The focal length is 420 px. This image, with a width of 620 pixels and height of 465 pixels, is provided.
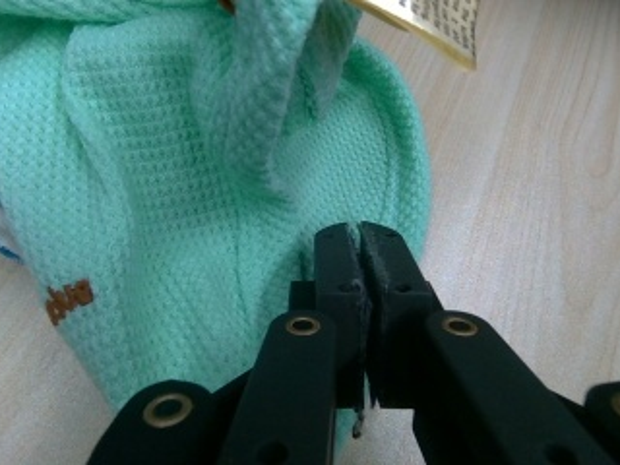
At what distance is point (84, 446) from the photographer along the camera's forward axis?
0.093 m

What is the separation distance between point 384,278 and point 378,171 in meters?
0.044

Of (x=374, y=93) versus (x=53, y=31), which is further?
(x=374, y=93)

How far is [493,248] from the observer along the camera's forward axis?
0.414 ft

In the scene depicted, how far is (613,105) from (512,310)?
98 millimetres

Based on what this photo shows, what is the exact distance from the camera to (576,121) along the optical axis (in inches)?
5.93

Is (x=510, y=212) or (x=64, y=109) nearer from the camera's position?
(x=64, y=109)

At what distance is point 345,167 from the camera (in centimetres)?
11.0

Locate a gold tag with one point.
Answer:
(431, 24)

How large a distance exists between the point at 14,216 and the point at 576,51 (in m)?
0.196

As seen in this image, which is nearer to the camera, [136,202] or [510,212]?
[136,202]

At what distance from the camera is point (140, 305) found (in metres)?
0.085

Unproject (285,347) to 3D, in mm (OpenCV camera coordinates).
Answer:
(-4, 18, 64)

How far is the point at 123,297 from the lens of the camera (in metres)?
0.082

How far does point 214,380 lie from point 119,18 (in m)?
0.081

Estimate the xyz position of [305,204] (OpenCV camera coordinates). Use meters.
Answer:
(-0.001, -0.007, 0.101)

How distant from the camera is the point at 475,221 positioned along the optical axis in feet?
0.422

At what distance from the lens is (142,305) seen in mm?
85
